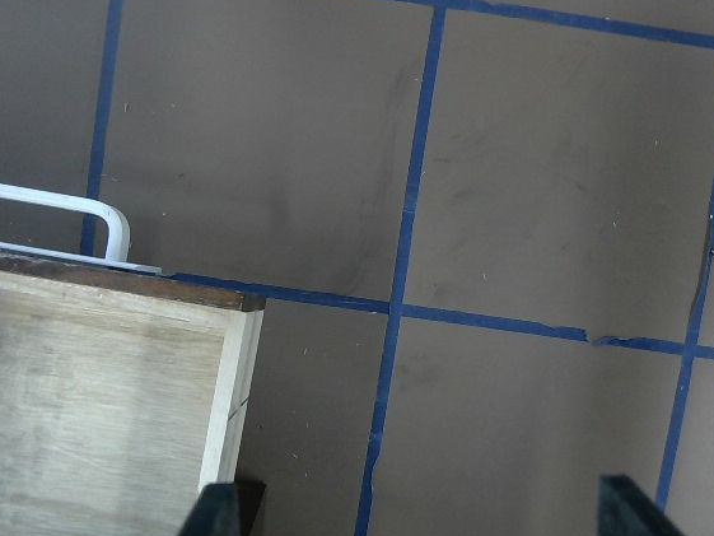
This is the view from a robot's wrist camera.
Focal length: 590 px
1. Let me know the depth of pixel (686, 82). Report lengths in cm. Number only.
45.7
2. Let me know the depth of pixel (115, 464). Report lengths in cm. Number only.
34.9
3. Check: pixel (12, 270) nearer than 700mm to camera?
yes
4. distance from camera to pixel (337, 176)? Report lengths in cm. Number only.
46.2
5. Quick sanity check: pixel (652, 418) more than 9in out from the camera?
yes
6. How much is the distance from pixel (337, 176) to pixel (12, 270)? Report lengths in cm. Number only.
24.2
